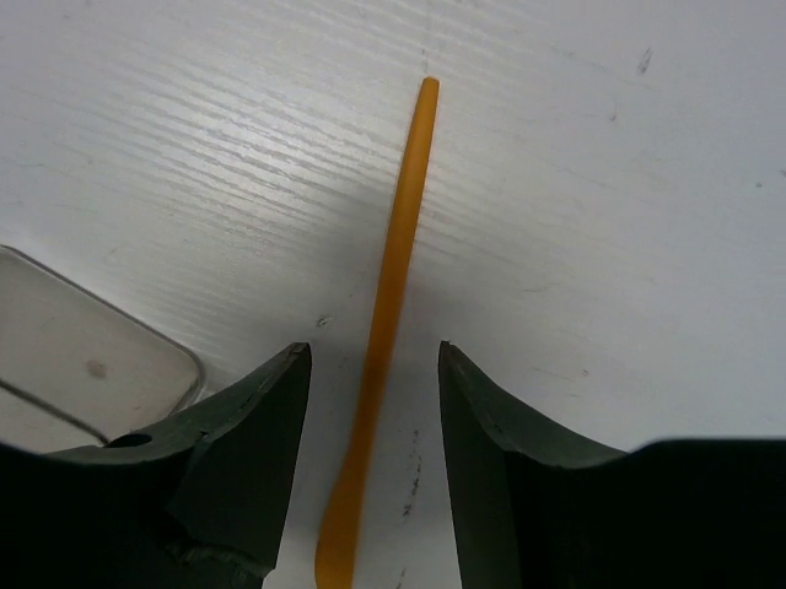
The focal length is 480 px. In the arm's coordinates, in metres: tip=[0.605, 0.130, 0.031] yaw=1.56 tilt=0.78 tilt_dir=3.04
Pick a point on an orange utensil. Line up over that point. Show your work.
Orange utensil: at (399, 246)
Where the gripper would land: (372, 349)
Gap right in the image ≈ 0.008 m
Gap up in the image ≈ 0.034 m
Image right, in the arm's axes = (cos(yaw), sin(yaw)) = (cos(1.56), sin(1.56)) = (0.011, 1.000)
Image up, in the arm's axes = (-sin(yaw), cos(yaw)) = (-1.000, 0.011)
Move = gap right × image right + gap up × image up = 0.008 × (0.011, 1.000) + 0.034 × (-1.000, 0.011) = (-0.034, 0.008) m
Goal = tip + move = (0.605, 0.130) + (-0.034, 0.008) = (0.571, 0.138) m
Distance to move = √((-0.034)² + 0.008²) = 0.035 m
Already lined up (within 0.02 m)? 0.035 ≥ 0.02, so no
